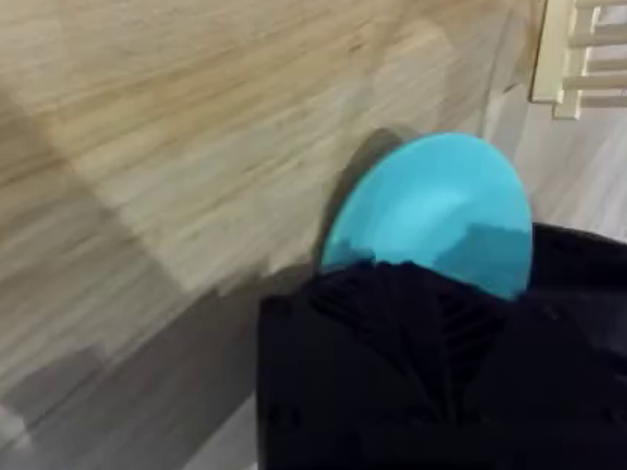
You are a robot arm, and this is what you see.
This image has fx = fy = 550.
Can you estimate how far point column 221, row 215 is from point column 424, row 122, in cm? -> 13.3
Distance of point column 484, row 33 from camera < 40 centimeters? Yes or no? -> Yes.
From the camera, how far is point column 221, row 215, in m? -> 0.154
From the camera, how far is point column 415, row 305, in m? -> 0.171
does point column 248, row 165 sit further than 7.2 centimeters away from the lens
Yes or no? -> Yes.
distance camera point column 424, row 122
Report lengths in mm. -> 253
